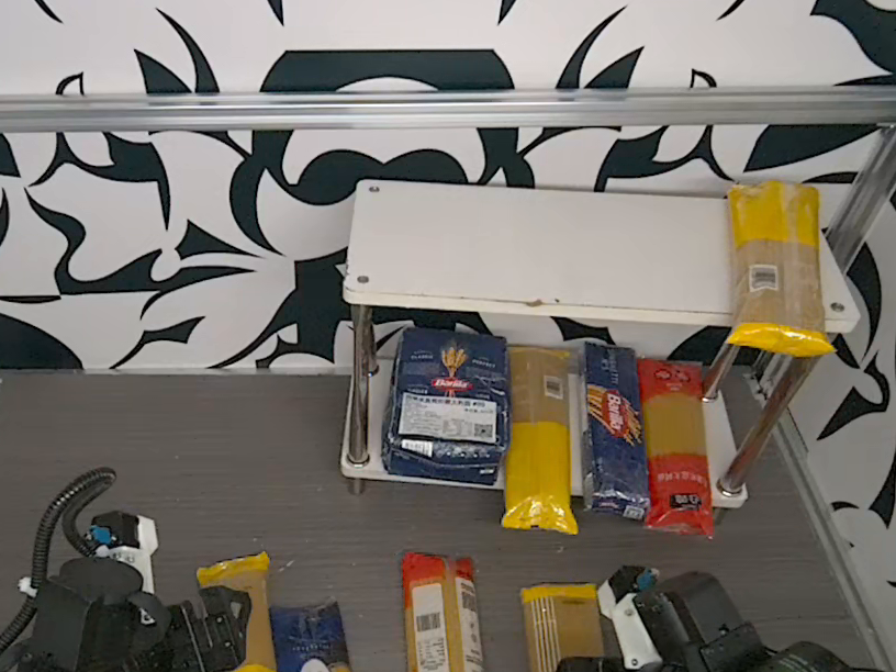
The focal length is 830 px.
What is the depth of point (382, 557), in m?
1.033
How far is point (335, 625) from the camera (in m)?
0.953
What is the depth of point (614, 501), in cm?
97.6
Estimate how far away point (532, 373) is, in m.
1.115
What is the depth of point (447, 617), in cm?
94.2
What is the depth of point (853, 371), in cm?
108.9
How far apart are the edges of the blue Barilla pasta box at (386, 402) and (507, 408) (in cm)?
14.6
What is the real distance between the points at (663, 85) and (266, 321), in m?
0.589
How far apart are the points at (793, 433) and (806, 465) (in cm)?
5.4
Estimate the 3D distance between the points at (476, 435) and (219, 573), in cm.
34.8
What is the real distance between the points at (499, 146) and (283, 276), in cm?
32.8
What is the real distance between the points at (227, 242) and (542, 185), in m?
0.417
